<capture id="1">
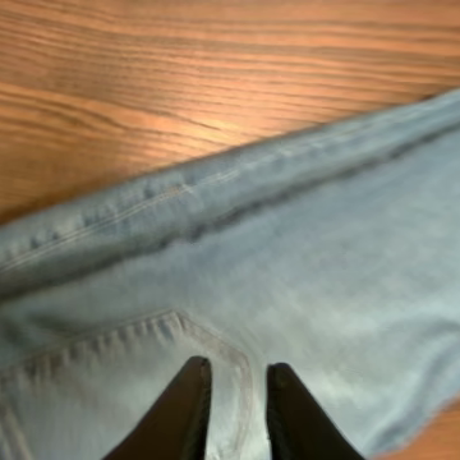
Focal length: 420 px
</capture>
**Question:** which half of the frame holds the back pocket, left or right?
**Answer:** left

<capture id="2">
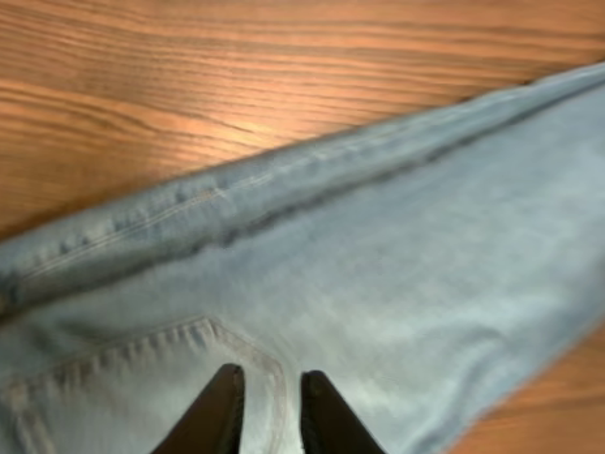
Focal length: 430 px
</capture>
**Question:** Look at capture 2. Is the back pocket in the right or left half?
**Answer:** left

